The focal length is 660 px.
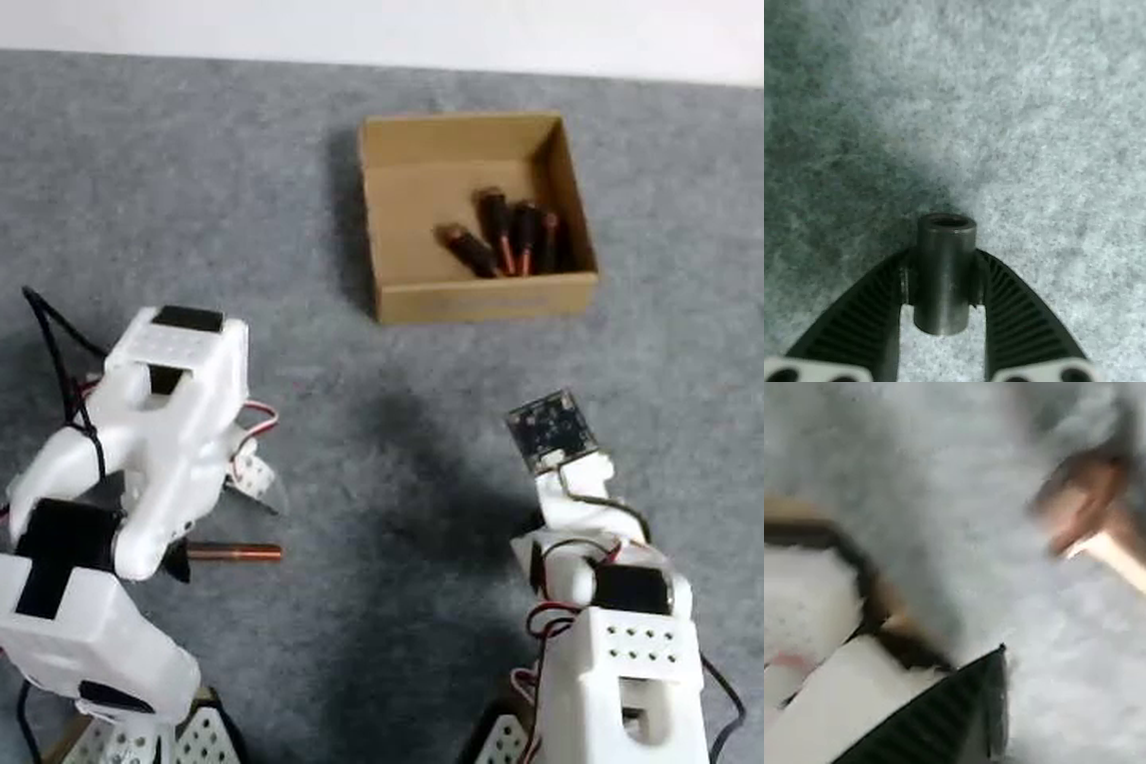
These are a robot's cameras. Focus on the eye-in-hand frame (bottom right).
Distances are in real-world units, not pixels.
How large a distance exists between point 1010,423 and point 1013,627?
0.207ft

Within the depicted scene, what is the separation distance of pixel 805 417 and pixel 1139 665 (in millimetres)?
98

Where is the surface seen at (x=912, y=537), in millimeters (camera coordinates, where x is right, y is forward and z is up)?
(-11, 171, 9)

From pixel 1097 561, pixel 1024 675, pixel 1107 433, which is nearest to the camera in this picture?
pixel 1107 433

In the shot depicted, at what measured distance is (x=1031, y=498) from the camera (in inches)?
5.20

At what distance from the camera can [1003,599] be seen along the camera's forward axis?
162mm

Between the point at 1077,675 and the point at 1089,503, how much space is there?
0.063m

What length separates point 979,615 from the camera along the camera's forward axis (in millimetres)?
175

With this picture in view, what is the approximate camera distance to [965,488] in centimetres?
14.1

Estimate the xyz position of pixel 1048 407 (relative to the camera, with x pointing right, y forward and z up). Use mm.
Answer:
(16, 113, 29)

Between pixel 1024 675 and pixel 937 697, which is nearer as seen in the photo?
pixel 937 697

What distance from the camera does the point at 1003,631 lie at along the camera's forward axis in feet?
0.569

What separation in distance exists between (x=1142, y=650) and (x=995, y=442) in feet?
0.183

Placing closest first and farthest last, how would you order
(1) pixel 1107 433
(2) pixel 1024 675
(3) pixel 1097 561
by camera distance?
(1) pixel 1107 433, (3) pixel 1097 561, (2) pixel 1024 675

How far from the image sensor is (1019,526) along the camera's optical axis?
0.138 meters

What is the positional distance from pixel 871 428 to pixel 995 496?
34mm

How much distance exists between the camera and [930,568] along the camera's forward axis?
0.573 feet

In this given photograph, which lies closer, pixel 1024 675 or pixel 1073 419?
pixel 1073 419

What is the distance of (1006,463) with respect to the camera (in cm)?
12.8

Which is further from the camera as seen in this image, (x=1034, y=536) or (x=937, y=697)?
(x=1034, y=536)

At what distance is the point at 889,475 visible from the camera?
0.158 meters

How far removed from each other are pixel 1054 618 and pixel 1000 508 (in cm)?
3.2

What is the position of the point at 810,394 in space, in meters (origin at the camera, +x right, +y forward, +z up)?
(-0.033, 0.155, 0.041)
